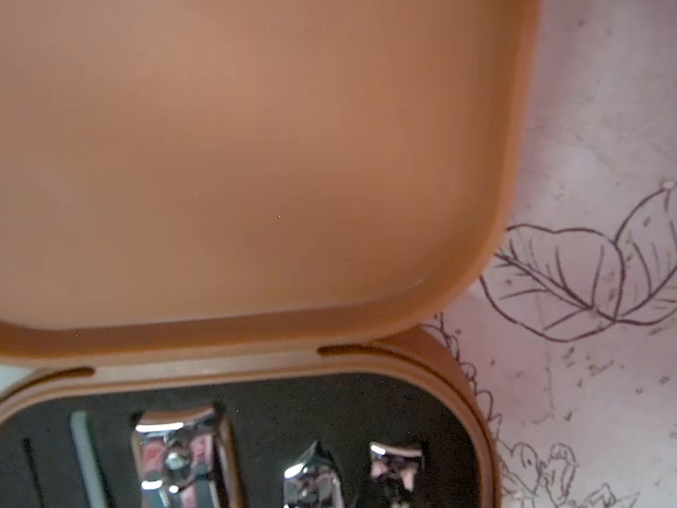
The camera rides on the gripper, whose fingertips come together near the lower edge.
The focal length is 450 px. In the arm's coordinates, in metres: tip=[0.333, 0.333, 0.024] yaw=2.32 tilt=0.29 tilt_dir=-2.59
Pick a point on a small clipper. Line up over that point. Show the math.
Small clipper: at (393, 470)
Spot straight below the gripper: (400, 501)
Error right in the picture ≈ -0.002 m
Error up in the picture ≈ 0.008 m
Picture right, in the arm's axes = (cos(yaw), sin(yaw)) = (cos(2.32), sin(2.32)) = (-0.681, 0.732)
Picture up, in the arm's axes = (-sin(yaw), cos(yaw)) = (-0.732, -0.681)
Move = error right × picture right + error up × picture up = -0.002 × (-0.681, 0.732) + 0.008 × (-0.732, -0.681) = (-0.004, -0.007) m
Target = tip + move = (0.333, 0.333) + (-0.004, -0.007) = (0.329, 0.326) m
Distance to move = √((-0.004)² + (-0.007)²) = 0.008 m
Already lined up (within 0.02 m)? 0.008 < 0.02, so yes
